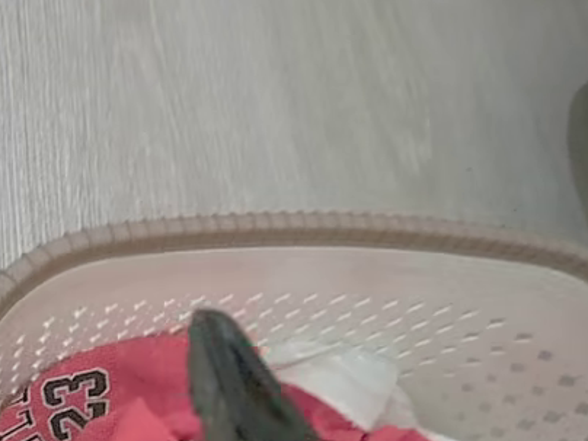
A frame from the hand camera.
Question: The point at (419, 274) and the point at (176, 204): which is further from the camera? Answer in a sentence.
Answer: For the point at (419, 274) versus the point at (176, 204), the deeper object is the point at (176, 204).

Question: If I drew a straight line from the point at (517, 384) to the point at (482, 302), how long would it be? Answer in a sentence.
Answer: The real-world distance between the point at (517, 384) and the point at (482, 302) is approximately 4.8 cm.

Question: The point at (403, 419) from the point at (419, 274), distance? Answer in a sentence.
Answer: Measured in 3D, the distance from the point at (403, 419) to the point at (419, 274) is 9.5 cm.

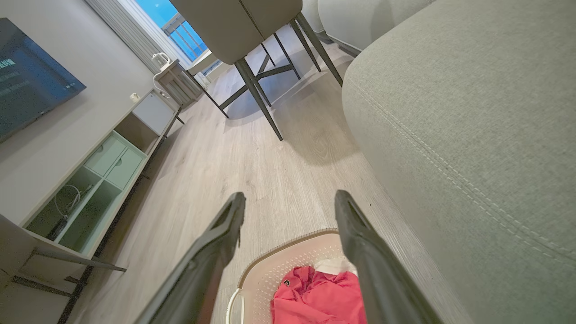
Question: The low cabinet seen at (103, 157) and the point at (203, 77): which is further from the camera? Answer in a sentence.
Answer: For the low cabinet seen at (103, 157) versus the point at (203, 77), the deeper object is the point at (203, 77).

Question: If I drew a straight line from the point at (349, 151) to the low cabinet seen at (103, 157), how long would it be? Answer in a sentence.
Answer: The real-world distance between the point at (349, 151) and the low cabinet seen at (103, 157) is approximately 170.0 cm.

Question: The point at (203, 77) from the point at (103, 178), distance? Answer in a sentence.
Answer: Measured in 3D, the distance from the point at (203, 77) to the point at (103, 178) is 232.3 cm.

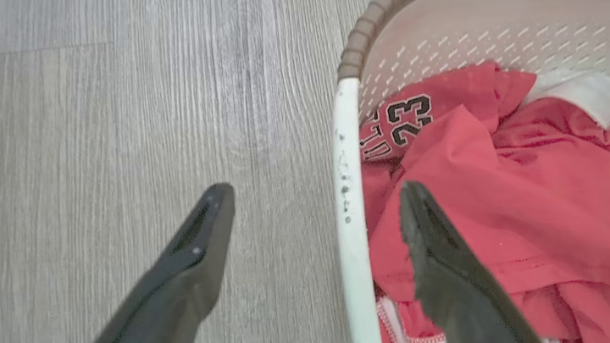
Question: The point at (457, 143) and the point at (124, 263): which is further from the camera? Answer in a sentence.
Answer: For the point at (457, 143) versus the point at (124, 263), the deeper object is the point at (124, 263).

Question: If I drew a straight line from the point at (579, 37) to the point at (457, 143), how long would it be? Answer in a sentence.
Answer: The real-world distance between the point at (579, 37) and the point at (457, 143) is approximately 10.8 cm.

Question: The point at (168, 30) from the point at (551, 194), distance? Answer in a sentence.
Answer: Measured in 3D, the distance from the point at (168, 30) to the point at (551, 194) is 30.5 cm.

